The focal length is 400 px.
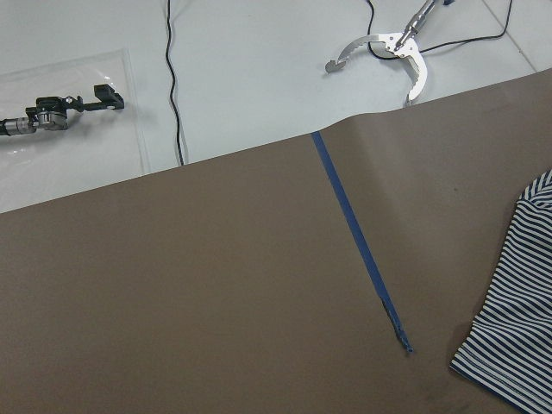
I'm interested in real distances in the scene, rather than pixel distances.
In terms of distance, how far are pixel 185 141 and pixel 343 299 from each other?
1.083ft

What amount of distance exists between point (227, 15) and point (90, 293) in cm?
50.7

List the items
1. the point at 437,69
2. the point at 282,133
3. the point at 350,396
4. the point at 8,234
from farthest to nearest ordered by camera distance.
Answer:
the point at 437,69 > the point at 282,133 > the point at 8,234 > the point at 350,396

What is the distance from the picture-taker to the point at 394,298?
38.5 centimetres

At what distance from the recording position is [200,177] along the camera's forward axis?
0.439 m

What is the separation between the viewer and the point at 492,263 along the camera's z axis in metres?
0.401

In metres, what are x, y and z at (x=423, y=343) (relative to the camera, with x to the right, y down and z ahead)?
(0.136, 0.124, 0.369)

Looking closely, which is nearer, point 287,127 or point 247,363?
point 247,363

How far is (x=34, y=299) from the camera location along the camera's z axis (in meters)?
0.385

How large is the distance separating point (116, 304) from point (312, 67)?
0.452 meters

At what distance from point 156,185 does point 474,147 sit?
1.174ft

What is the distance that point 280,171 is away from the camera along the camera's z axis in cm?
44.1

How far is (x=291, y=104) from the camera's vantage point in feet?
1.978

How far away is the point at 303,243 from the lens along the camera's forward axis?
1.338ft

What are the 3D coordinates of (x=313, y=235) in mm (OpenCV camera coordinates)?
(38, 26, 412)

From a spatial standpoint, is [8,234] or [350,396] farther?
[8,234]

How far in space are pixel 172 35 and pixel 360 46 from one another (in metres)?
0.306

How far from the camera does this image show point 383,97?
608 millimetres

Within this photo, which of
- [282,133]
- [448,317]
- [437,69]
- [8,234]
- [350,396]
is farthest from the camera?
[437,69]

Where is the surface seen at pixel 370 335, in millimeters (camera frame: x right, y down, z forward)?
(87, 117, 371)

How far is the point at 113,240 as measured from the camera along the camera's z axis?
0.410 metres

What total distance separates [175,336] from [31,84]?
0.474 meters

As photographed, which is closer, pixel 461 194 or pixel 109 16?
pixel 461 194
